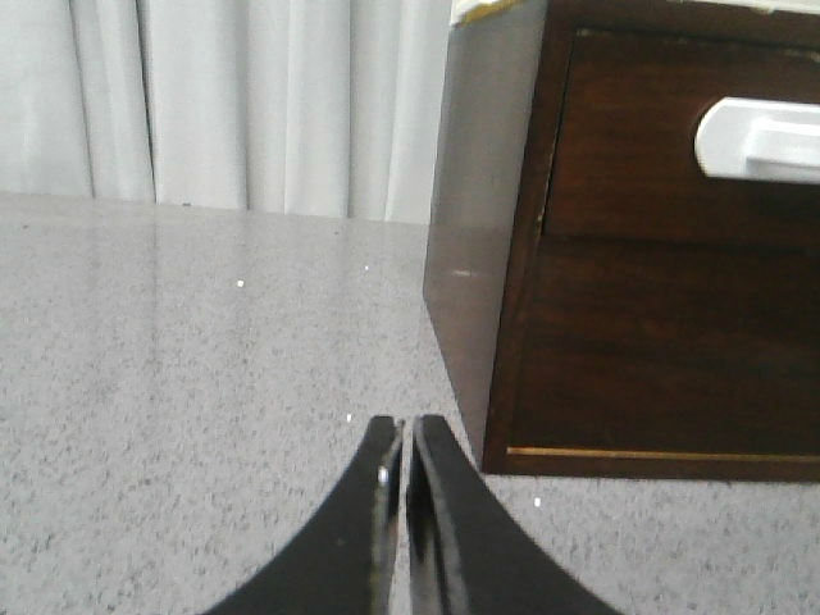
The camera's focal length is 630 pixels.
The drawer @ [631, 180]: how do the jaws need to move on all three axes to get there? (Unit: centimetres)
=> right by 9.3, up by 2.0, forward by 15.9
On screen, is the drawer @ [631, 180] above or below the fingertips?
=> above
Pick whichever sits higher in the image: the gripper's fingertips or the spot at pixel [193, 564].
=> the gripper's fingertips
